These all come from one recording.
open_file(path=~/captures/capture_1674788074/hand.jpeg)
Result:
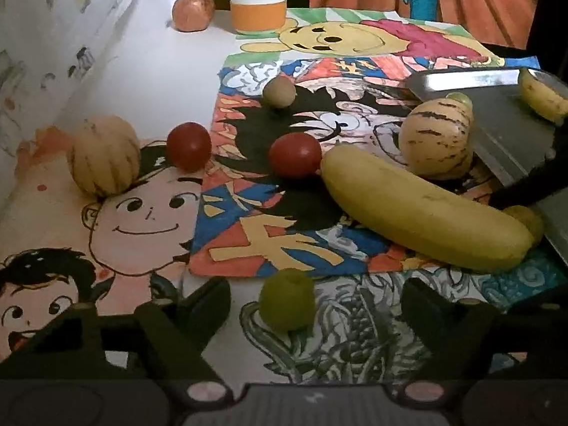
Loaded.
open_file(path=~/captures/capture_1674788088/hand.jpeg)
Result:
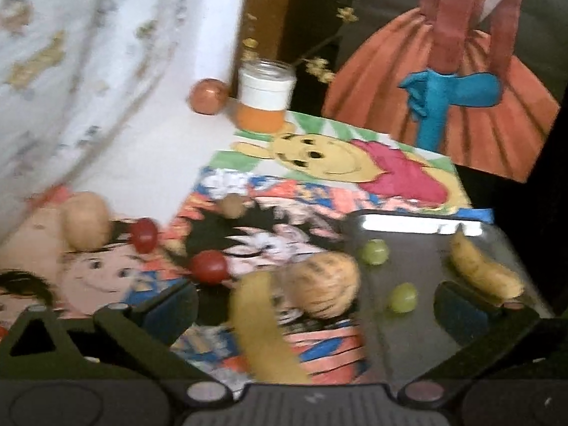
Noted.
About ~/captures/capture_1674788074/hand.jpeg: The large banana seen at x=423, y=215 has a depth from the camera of 17.7 centimeters.
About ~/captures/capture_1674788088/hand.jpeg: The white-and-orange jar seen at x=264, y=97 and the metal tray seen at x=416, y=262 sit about 33.7 centimeters from each other.
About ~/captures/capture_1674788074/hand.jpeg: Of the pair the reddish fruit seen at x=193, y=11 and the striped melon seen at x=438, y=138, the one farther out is the reddish fruit.
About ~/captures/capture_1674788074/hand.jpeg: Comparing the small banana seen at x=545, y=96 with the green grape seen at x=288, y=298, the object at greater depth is the small banana.
